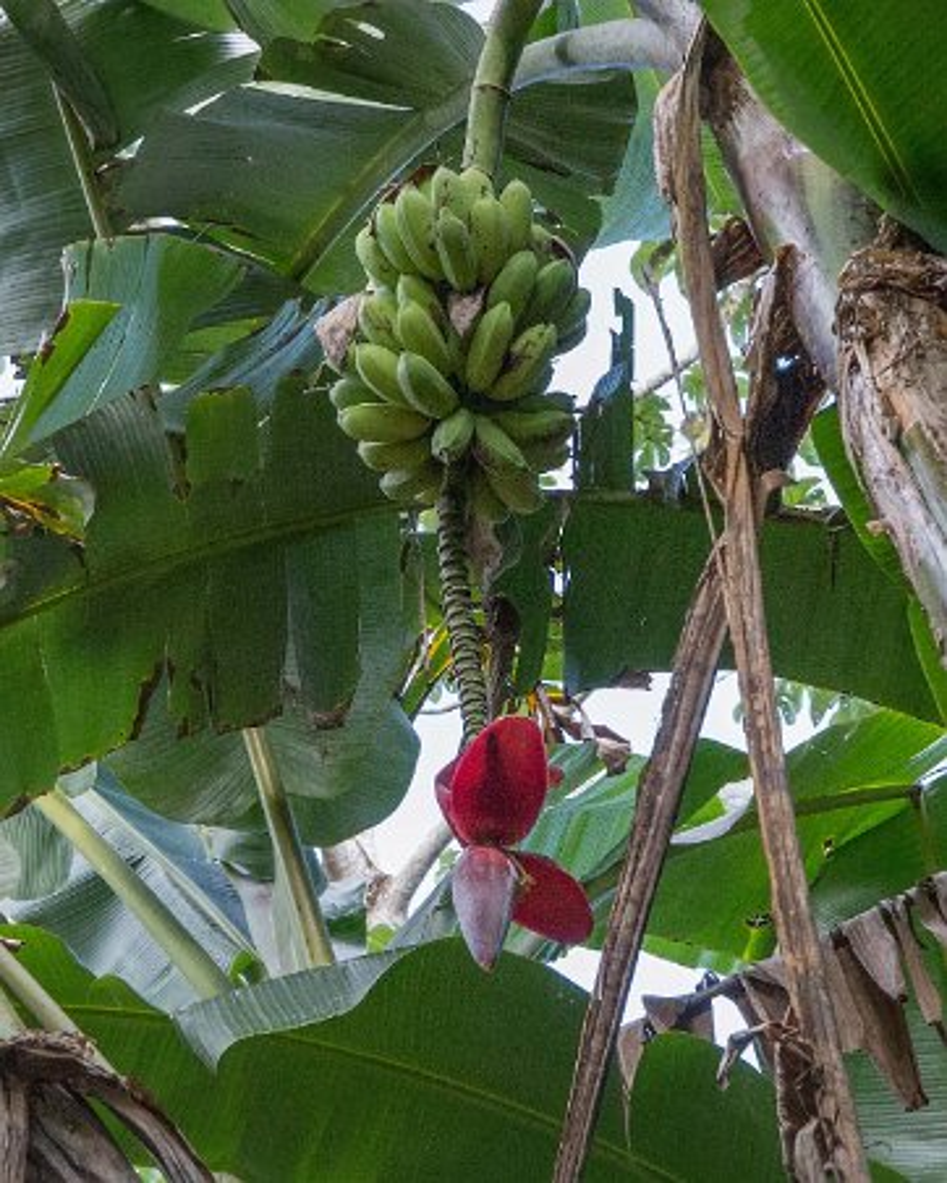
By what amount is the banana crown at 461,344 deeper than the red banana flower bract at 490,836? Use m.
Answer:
0.54 m
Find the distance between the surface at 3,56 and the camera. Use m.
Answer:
4.77 m
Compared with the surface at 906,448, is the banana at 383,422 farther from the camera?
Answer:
yes
